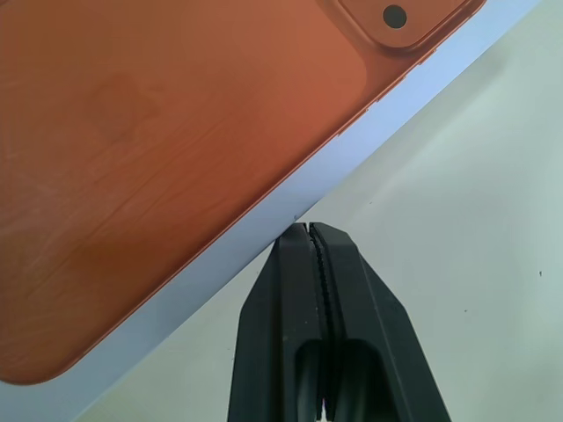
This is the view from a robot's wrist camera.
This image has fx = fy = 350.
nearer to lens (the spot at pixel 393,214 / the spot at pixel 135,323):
The spot at pixel 135,323
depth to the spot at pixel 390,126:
0.097 m
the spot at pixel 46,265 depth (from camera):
0.086 m
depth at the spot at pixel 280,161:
0.095 m
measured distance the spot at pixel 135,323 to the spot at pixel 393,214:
0.101 m
